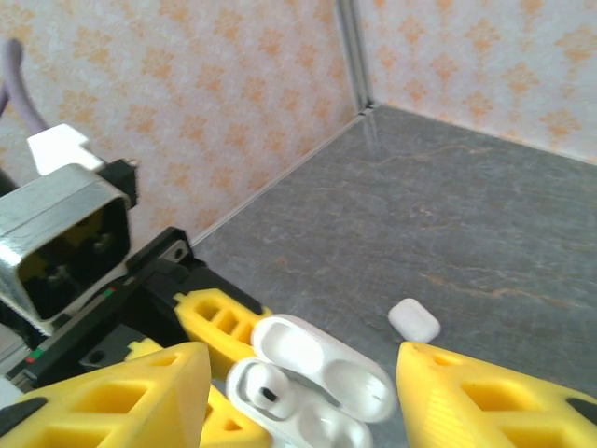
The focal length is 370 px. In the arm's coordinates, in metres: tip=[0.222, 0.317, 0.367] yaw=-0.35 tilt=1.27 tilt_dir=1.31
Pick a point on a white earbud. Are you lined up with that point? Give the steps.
White earbud: at (270, 392)
Spot straight below the gripper: (353, 433)
Gap right in the image ~ -0.026 m
Gap up in the image ~ 0.009 m
Image right, in the arm's axes = (cos(yaw), sin(yaw)) = (cos(-0.35), sin(-0.35)) = (0.939, -0.343)
Image up, in the arm's axes = (-sin(yaw), cos(yaw)) = (0.343, 0.939)
Move = gap right * image right + gap up * image up = -0.026 * (0.939, -0.343) + 0.009 * (0.343, 0.939) = (-0.021, 0.017) m
New position = tip + move = (0.222, 0.317) + (-0.021, 0.017) = (0.201, 0.334) m
Distance to move = sqrt((-0.021)**2 + 0.017**2) = 0.027 m
Lined up (within 0.02 m)? 0.027 >= 0.02, so no
